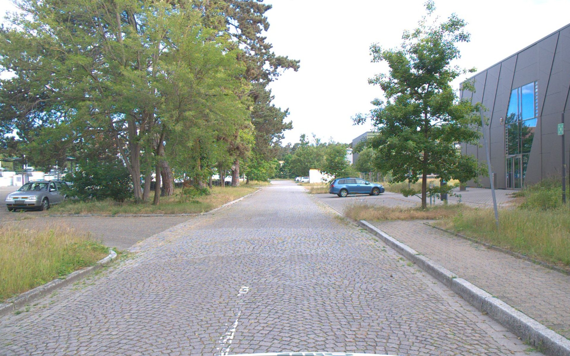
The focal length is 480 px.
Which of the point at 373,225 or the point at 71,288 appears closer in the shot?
the point at 71,288

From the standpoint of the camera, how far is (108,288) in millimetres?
7164

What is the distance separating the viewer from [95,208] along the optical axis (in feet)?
70.5

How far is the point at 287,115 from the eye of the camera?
5981 centimetres

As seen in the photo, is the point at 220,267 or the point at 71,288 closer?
the point at 71,288

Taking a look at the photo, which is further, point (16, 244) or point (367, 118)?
point (367, 118)

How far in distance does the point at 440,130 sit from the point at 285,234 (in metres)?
7.49

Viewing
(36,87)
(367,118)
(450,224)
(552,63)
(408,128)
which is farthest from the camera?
(552,63)

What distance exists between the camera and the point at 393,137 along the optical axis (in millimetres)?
17367

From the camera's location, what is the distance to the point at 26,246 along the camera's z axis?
728 centimetres

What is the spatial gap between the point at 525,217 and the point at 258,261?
6.32 meters

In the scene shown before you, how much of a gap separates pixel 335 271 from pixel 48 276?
4.62m

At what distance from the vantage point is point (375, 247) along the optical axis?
10779 millimetres

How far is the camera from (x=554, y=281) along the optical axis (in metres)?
6.48

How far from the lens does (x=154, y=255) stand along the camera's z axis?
9.99 meters

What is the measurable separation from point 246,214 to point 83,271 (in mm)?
12326

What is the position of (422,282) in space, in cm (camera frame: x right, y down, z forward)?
(205, 159, 744)

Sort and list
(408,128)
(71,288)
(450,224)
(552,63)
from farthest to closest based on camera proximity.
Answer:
1. (552,63)
2. (408,128)
3. (450,224)
4. (71,288)

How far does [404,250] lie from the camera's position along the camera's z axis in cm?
1024

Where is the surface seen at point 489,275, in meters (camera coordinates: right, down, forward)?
(2.96, 1.42, 7.09)

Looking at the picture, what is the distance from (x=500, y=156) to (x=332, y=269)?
3526 cm

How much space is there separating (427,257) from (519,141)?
31.3 meters

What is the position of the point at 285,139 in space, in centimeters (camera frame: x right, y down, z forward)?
(-61, -465, 6506)
